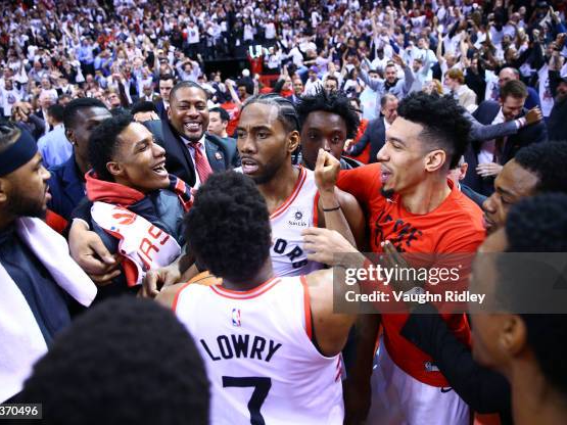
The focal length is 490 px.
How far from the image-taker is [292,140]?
279cm

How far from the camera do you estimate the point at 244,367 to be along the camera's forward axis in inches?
65.0

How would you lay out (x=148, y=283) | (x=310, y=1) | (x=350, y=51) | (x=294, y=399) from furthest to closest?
(x=310, y=1) → (x=350, y=51) → (x=148, y=283) → (x=294, y=399)

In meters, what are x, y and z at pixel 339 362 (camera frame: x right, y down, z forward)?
(0.23, 0.61, 1.99)

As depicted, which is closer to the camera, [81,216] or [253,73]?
[81,216]

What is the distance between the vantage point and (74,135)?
3.69 m

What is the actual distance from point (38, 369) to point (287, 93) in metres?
10.5

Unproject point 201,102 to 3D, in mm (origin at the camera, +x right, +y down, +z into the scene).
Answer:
(-689, -926, 4092)

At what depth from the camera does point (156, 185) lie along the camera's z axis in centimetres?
256

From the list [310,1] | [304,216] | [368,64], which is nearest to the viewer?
[304,216]

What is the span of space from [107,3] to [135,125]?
2631cm

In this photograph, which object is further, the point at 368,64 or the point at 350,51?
the point at 350,51

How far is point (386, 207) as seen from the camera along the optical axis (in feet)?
8.41

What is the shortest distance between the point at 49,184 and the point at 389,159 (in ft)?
7.69

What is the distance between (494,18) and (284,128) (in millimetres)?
13641

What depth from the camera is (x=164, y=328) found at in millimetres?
792

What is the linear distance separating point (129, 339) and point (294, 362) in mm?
982

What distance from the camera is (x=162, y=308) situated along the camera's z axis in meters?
0.86

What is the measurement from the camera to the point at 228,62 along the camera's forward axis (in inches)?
796

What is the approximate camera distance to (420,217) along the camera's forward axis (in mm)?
2337

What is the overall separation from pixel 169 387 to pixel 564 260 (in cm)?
97

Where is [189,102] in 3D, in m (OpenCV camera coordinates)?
(-0.78, -0.91, 4.04)

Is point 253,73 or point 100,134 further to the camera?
point 253,73
